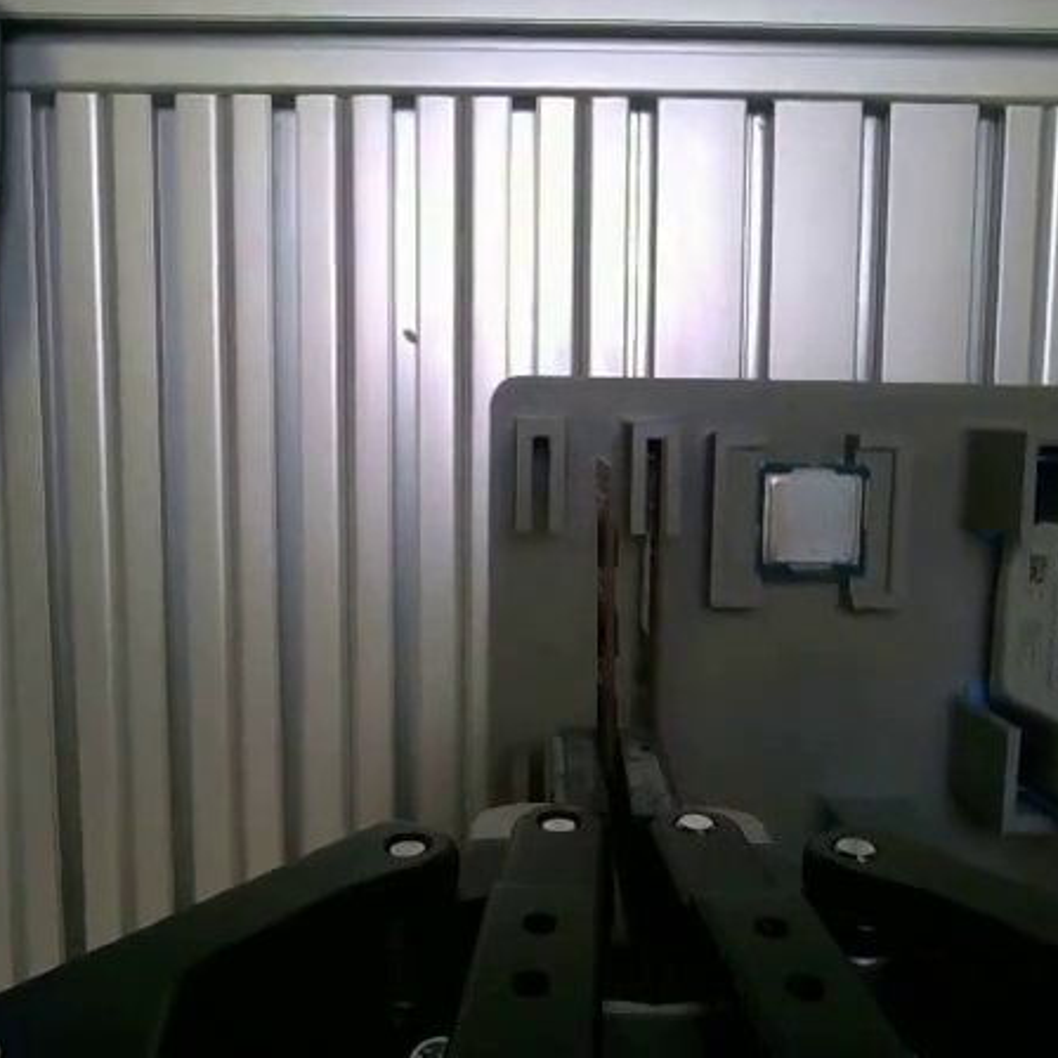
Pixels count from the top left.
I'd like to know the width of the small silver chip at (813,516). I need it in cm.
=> 3.3 centimeters.
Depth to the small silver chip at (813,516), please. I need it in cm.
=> 30.3 centimeters.
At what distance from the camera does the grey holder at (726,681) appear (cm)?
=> 31.9 centimeters.
